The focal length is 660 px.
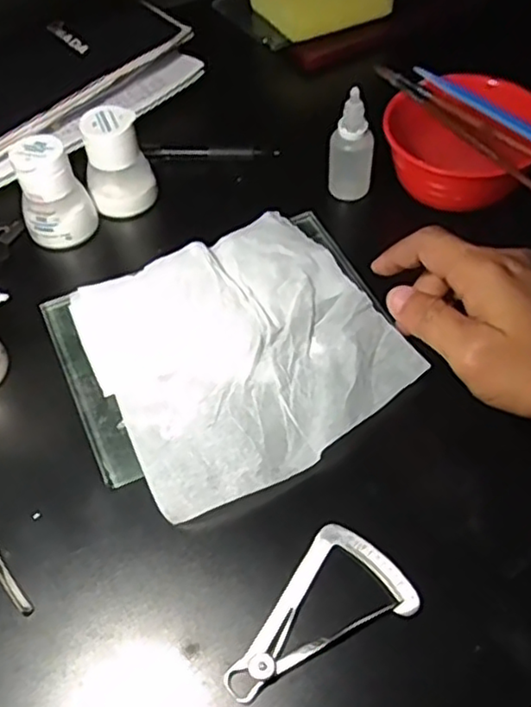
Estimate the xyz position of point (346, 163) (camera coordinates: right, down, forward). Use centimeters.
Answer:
(5.8, -13.0, 49.5)

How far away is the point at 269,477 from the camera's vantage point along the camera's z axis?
355mm

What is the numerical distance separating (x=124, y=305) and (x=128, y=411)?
0.084m

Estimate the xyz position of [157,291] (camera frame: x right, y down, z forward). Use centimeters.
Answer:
(-7.0, -3.6, 43.4)

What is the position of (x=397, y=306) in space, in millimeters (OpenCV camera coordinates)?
(71, -22, 364)

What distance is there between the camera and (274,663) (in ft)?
0.969

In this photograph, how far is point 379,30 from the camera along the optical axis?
63.3 centimetres

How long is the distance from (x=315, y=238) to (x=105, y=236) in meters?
0.168

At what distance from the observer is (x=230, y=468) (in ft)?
1.173

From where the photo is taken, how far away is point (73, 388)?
0.407 m

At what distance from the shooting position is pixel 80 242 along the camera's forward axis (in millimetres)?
493

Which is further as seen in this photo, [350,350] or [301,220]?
[301,220]

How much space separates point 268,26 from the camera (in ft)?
2.092

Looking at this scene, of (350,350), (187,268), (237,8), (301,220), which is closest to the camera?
(350,350)

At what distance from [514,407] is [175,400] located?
18.6 centimetres

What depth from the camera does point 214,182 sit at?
0.534 metres

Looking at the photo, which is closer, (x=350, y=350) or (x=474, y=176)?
(x=350, y=350)

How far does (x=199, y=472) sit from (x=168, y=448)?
0.97 inches

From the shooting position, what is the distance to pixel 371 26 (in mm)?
632

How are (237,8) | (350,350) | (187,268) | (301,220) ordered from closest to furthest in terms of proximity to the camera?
(350,350) < (187,268) < (301,220) < (237,8)

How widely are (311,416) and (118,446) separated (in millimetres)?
112

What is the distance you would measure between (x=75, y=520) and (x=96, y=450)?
0.043m
